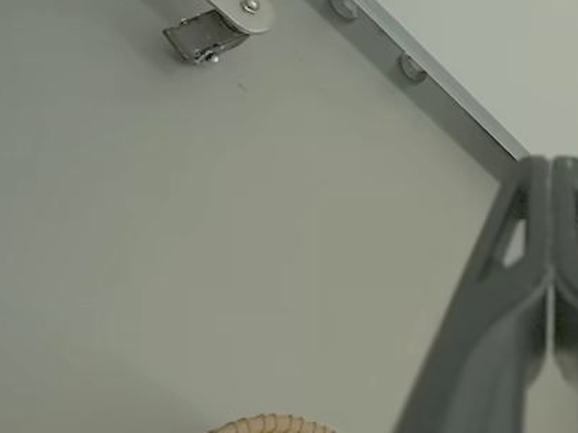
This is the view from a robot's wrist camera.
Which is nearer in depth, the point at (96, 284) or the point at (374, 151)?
the point at (96, 284)

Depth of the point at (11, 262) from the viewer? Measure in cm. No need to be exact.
~52 centimeters

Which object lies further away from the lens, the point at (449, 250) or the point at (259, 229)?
the point at (449, 250)

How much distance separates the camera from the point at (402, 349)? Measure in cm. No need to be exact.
~65 centimeters

